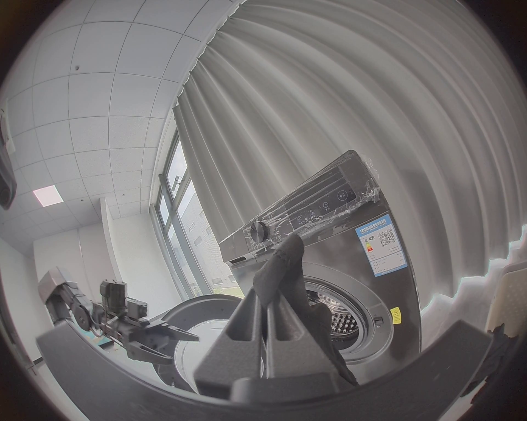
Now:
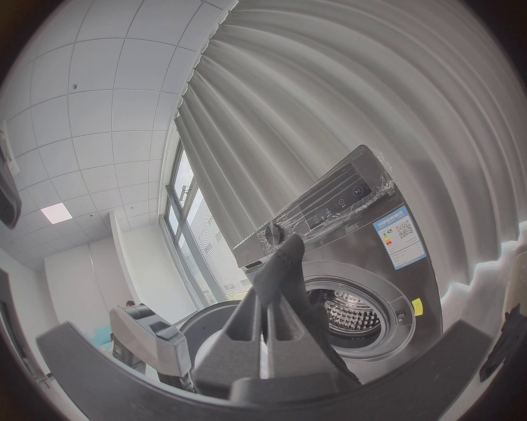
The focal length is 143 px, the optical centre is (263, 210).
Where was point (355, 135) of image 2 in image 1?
[349, 139]
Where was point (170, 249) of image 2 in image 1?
[159, 240]
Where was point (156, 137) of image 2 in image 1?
[153, 124]
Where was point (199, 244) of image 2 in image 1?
[188, 236]
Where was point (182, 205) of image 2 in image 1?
[174, 196]
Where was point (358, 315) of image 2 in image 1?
[340, 317]
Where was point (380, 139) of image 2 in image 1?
[374, 146]
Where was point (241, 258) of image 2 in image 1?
[227, 252]
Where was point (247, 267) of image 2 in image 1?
[232, 262]
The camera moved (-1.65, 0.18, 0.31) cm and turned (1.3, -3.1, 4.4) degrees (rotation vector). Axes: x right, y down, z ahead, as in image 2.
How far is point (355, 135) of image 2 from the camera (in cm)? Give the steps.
In image 1: (349, 139)
Lens distortion: too large to triangulate
Depth by eye ≈ 50.4 cm
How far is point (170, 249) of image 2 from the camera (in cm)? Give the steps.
In image 1: (159, 240)
Lens distortion: too large to triangulate
Depth by eye ≈ 328.3 cm
